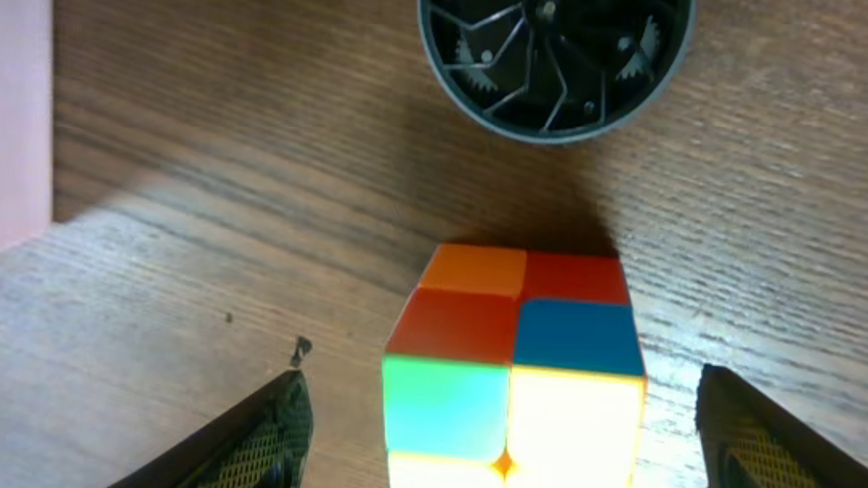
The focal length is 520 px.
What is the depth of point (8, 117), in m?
0.133
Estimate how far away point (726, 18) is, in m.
0.114
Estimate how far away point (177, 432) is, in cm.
18.5
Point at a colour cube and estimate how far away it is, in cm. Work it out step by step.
Location: (517, 378)
Edge pixels: (382, 371), (644, 371)
Apparent size = 644 - 382 = 262 px
True size ≈ 5.1 cm
Distance = focal length · true size / apparent size = 520 · 5.1 / 262 = 10.1 cm
